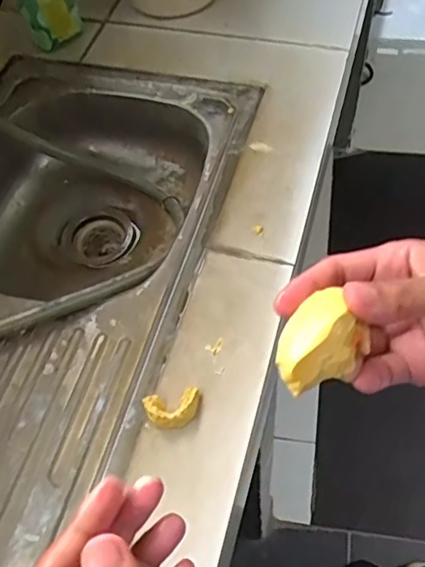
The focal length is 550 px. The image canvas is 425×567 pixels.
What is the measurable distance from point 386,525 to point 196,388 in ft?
3.01

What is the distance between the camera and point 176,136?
837 millimetres

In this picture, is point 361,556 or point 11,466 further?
point 361,556

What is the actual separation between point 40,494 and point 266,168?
0.46 meters

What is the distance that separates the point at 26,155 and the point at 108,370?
39.7 centimetres

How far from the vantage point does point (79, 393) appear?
57.5 centimetres

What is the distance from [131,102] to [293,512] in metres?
0.95

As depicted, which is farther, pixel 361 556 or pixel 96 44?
pixel 361 556

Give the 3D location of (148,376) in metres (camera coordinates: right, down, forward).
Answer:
(-0.066, 0.096, 0.577)

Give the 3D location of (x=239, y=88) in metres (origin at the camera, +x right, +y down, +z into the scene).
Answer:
(0.039, -0.282, 0.801)

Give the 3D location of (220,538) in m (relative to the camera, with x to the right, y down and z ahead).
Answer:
(0.007, 0.231, 0.503)

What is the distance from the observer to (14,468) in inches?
21.27

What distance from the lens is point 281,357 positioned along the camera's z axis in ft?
0.78

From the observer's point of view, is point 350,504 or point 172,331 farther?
point 350,504

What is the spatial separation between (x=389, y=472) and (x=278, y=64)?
96.2 centimetres

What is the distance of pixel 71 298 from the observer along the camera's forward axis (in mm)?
615

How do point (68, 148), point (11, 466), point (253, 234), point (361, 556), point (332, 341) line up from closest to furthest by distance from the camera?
point (332, 341) < point (11, 466) < point (253, 234) < point (68, 148) < point (361, 556)

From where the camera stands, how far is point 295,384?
0.24 metres

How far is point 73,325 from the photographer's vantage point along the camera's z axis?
24.50 inches

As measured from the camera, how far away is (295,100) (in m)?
0.78

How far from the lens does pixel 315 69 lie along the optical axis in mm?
799

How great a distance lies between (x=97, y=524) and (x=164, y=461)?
307 mm

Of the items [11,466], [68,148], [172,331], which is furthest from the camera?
[68,148]
